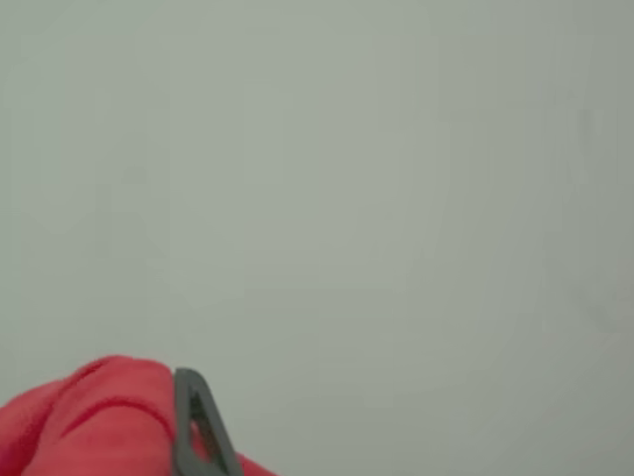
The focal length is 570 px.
Input: I'd like the distance from the camera to point (405, 127).
Output: 574 millimetres
Input: what is distance of point (443, 450) to the camera
Output: 629 millimetres
Input: If I'm looking through this camera, how far away is point (600, 198)?
Output: 566 millimetres
Input: Looking at this photo, what's the depth of point (333, 423)?
Output: 639 millimetres
Input: depth of point (170, 246)
Output: 623 millimetres
